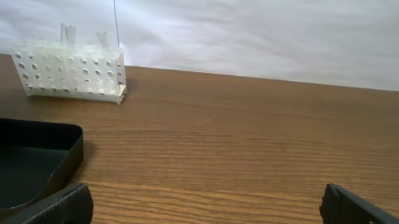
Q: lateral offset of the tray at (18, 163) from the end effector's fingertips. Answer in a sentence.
Relative to the jaws, the side-to-side position of the tray at (18, 163) is 253mm left.
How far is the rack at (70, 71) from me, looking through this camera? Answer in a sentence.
The range from the camera to the rack at (70, 71) is 427mm.
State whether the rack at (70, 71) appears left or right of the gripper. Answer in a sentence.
Aligning the TCP with the rack at (70, 71) requires a shift to the left.
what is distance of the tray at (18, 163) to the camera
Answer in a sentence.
The tray at (18, 163) is at a depth of 314mm.
